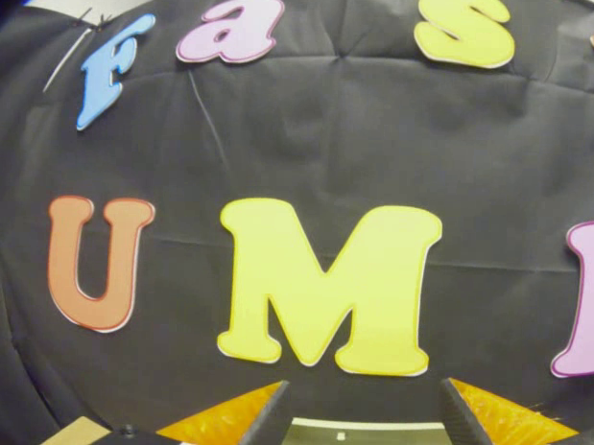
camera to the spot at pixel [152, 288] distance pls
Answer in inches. 19.2
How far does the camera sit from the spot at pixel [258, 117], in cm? 49.8
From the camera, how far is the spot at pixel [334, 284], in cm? 43.1
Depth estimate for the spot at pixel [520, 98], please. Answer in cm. 37.5
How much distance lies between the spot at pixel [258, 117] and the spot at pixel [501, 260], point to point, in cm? 46.8
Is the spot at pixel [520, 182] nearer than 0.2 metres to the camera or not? No.
